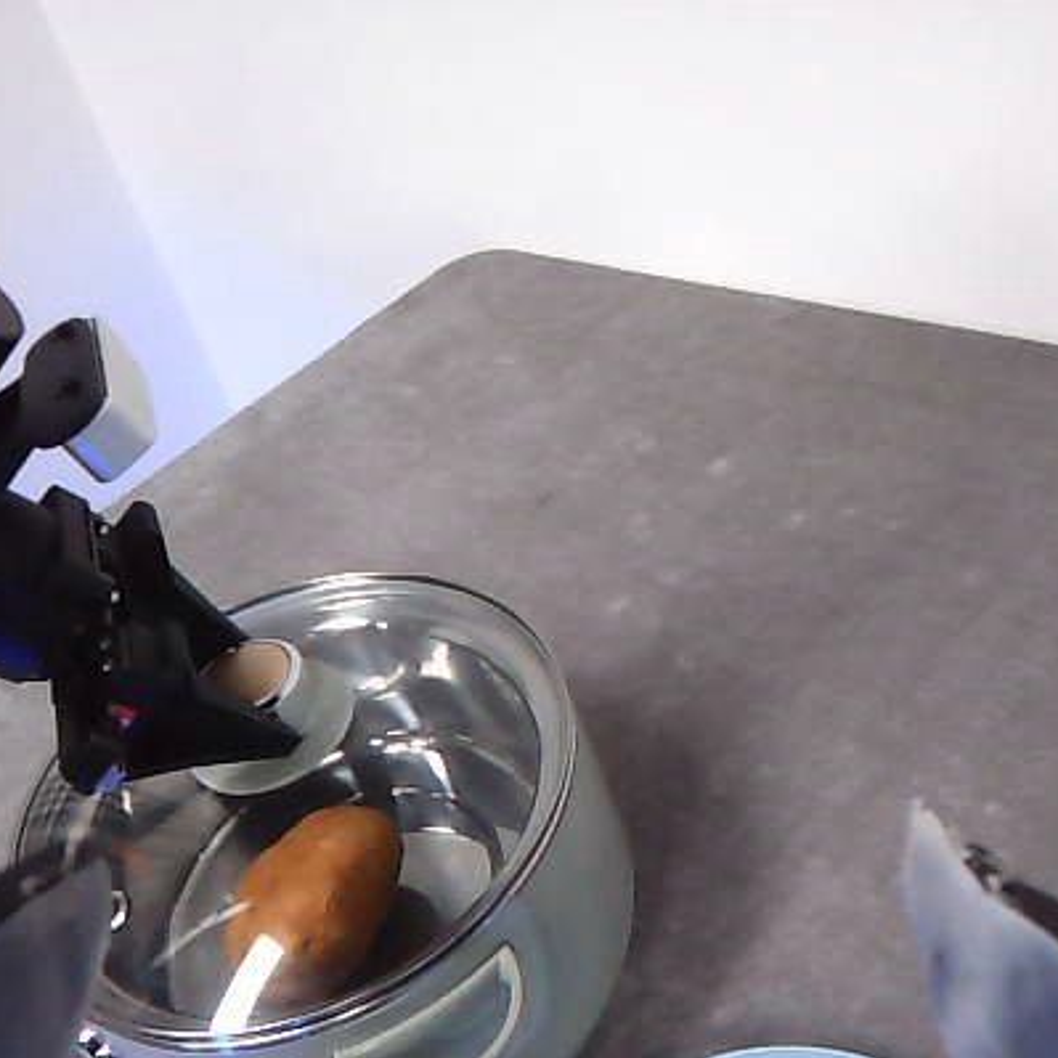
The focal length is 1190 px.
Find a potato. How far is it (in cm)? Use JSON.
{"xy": [319, 889], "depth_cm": 49.2}
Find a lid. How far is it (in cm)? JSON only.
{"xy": [454, 743], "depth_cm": 58.3}
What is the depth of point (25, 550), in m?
0.396
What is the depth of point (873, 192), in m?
0.821
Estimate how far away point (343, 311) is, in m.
1.364
